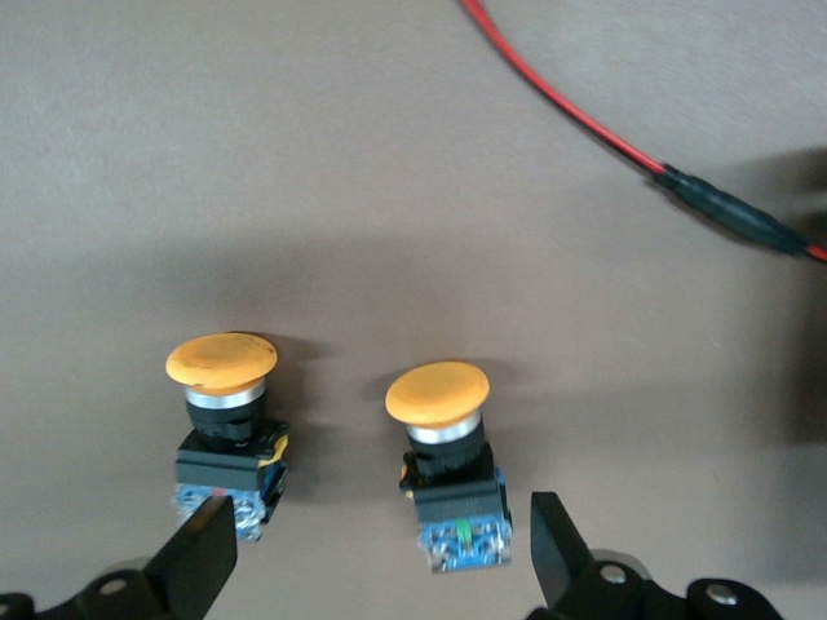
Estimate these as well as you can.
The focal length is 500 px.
In this image, the depth of the yellow-cap button @ (437, 394) is roughly 181 millimeters.
The real-world width of the yellow-cap button @ (437, 394) is close to 36 millimeters.
